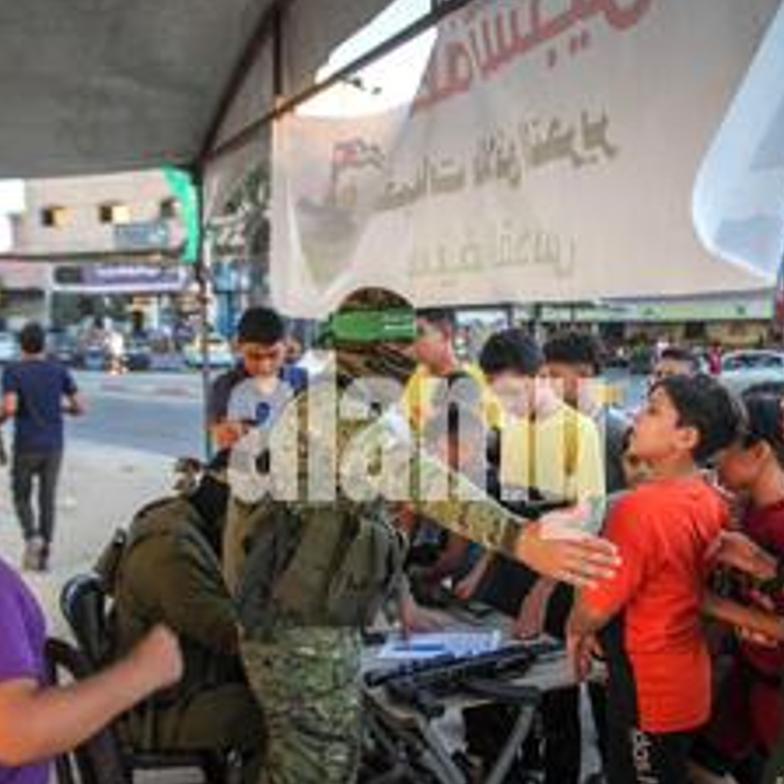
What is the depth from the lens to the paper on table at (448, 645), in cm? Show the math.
Edges: (379, 648), (503, 642)
True span parallel to the image plane: about 38.3 cm
Span in pixels = sqrt((503 - 379)^2 + (648 - 642)^2) = 124 px
Focal length: about 840 px
Depth = focal length * true span / span in pixels = 840 * 38.3 / 124 = 259.5 cm
